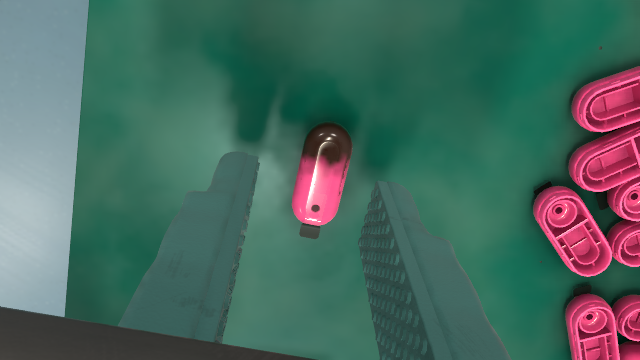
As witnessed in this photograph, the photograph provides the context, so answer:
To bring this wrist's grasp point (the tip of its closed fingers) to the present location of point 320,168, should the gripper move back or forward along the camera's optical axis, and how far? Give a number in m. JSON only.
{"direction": "forward", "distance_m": 0.026}

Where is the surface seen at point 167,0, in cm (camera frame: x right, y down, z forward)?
(-5.3, -6.2, 20.2)

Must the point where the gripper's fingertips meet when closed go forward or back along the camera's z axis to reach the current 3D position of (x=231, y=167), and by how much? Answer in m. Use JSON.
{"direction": "back", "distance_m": 0.022}

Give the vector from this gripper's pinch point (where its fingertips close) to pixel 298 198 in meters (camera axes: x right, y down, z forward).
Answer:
(-0.005, 0.000, 0.032)

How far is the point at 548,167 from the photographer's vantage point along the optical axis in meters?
0.227

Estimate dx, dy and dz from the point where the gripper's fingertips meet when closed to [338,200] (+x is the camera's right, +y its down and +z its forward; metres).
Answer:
(0.010, 0.001, 0.033)

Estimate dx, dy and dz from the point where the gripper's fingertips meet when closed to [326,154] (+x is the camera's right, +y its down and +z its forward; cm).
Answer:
(0.5, -1.6, 2.5)

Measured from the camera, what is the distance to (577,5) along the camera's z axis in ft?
0.675

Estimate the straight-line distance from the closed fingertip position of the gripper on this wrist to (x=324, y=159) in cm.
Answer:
3.0

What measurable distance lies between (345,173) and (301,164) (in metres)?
0.017

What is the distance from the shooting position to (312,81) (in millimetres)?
213

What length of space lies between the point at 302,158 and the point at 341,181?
0.017m

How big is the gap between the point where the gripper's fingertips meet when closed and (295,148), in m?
0.041

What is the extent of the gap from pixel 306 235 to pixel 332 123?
0.146 feet

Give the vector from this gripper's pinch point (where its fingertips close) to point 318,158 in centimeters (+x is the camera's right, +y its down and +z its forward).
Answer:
(0.3, -1.5, 2.5)

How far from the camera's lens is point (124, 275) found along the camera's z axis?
0.239m

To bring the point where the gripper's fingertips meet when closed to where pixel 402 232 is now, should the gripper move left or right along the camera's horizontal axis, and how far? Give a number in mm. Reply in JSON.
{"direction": "right", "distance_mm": 24}

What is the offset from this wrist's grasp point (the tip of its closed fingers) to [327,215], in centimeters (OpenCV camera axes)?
(0.6, 0.6, 3.3)

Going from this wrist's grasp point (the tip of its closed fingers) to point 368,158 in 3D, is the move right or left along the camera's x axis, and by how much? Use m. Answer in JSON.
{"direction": "right", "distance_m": 0.022}

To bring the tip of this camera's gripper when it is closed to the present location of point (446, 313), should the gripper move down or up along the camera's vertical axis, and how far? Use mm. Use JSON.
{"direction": "down", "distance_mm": 19}
